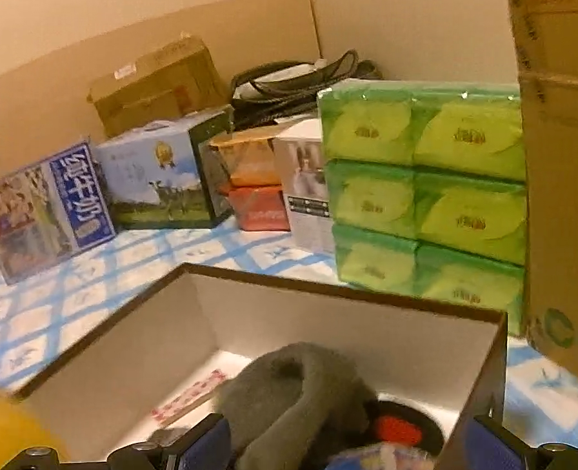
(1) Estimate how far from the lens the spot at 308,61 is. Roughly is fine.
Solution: From where the picture was taken, the spot at 308,61 is about 189 centimeters away.
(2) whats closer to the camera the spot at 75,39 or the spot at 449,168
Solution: Of the spot at 449,168 and the spot at 75,39, the one nearer the lens is the spot at 449,168.
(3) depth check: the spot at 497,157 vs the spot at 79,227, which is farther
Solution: Given the spot at 497,157 and the spot at 79,227, the farther one from the lens is the spot at 79,227.
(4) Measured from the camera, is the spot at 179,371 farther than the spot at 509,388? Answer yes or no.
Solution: yes
